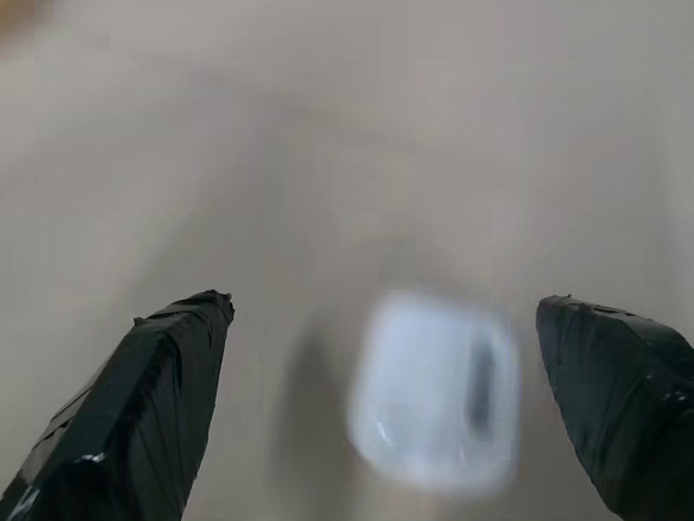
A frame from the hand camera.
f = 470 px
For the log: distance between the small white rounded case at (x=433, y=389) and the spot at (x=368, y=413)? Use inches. 0.8 inches
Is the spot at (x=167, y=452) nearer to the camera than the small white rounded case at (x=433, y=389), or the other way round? the spot at (x=167, y=452)
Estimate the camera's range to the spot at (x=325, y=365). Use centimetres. 13.5 centimetres
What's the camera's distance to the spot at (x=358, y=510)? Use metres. 0.115 metres
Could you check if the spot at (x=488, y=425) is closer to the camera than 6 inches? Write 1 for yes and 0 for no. 1
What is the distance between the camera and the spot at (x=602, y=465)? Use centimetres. 7.5 centimetres
